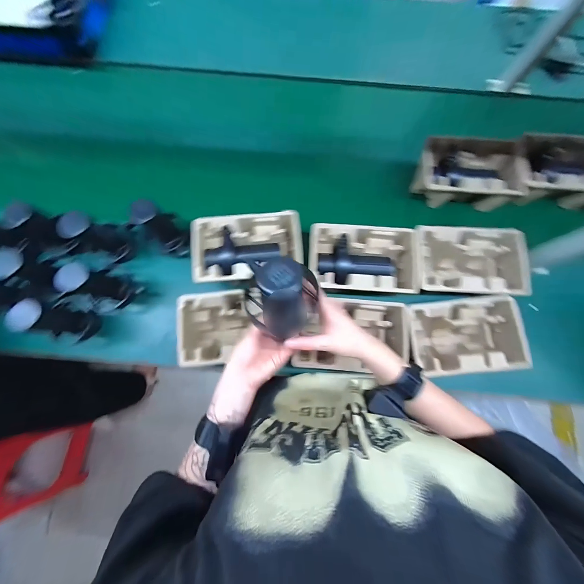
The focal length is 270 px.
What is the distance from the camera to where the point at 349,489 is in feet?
0.703

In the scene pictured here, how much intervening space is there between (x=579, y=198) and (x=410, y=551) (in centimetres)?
90.3

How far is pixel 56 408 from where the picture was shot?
3.424 feet

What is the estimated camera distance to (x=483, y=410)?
1286 mm

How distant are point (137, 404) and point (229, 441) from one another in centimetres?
124.6

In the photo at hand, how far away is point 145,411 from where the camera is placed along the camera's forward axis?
1.332 metres

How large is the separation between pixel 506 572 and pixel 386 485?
0.078 m

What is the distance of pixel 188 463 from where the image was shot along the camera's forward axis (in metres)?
0.379

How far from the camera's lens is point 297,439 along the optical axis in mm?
286

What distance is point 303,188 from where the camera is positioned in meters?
0.944

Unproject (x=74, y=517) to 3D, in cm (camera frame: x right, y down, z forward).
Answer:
(-97.3, 100.8, 122.9)

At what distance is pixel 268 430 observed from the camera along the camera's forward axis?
0.319m

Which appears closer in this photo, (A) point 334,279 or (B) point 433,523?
(B) point 433,523

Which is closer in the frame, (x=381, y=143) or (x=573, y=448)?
(x=381, y=143)

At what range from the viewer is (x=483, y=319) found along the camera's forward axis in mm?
570

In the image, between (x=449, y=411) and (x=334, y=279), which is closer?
(x=449, y=411)

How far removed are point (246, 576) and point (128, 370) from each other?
4.263ft

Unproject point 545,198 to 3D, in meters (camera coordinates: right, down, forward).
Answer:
(0.702, -0.261, 0.752)

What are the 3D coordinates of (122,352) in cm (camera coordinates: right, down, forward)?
(-44.3, 15.6, 71.0)

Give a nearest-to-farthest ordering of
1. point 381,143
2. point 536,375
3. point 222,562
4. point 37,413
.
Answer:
point 222,562
point 381,143
point 37,413
point 536,375

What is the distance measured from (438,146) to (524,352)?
0.501m

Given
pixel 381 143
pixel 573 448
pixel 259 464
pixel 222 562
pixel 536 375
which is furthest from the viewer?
pixel 536 375

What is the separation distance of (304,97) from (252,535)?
1014 millimetres
